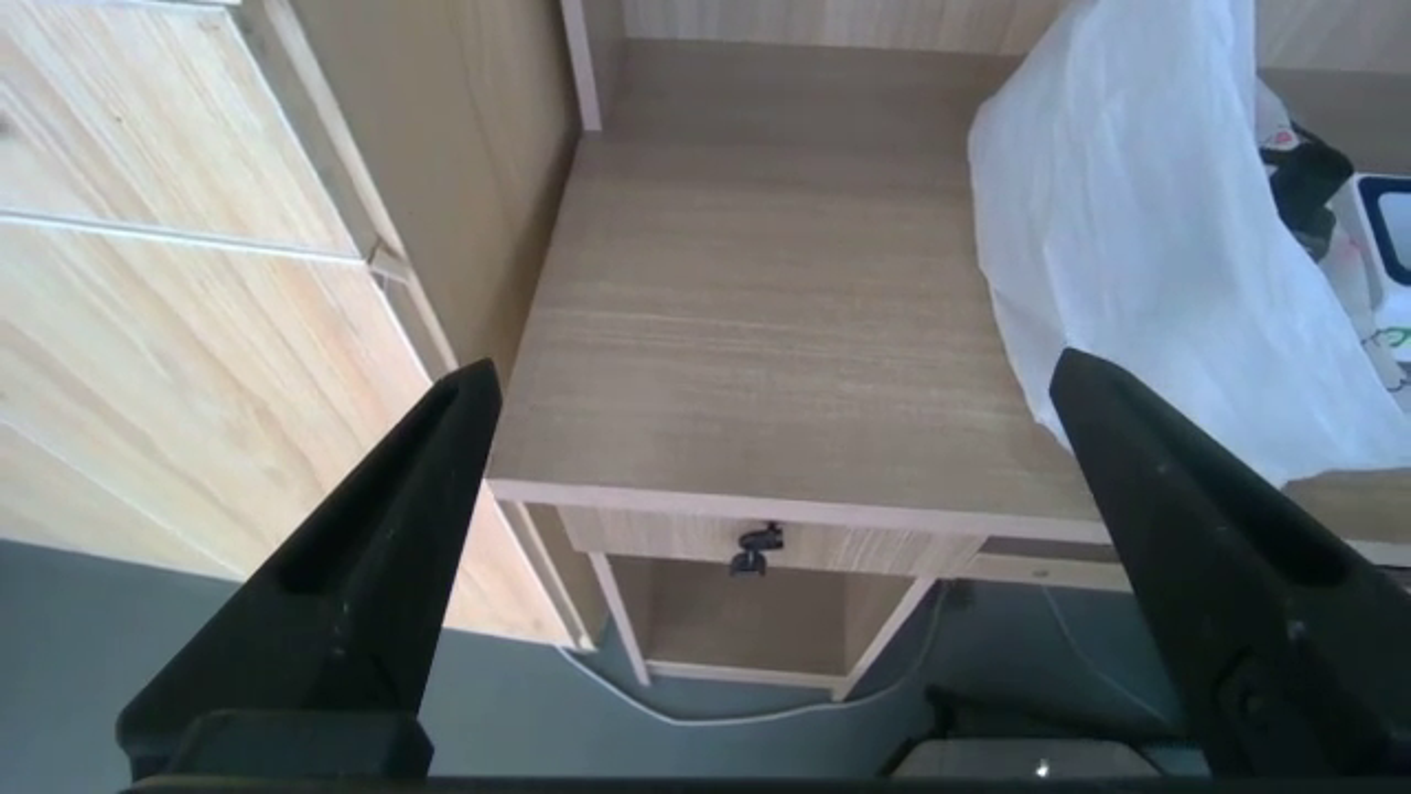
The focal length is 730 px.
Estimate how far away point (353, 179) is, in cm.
33.1
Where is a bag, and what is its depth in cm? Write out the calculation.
Pixel: (1147, 243)
Opposite edges: (998, 325), (1279, 221)
Size in the image = √((1279 - 998)² + (325 - 221)²) = 300 px
True size ≈ 15.6 cm
Depth = focal length · true size / size in the image = 730 · 15.6 / 300 = 38.0 cm
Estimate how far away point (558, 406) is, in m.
0.436
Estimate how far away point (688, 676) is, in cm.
98.9
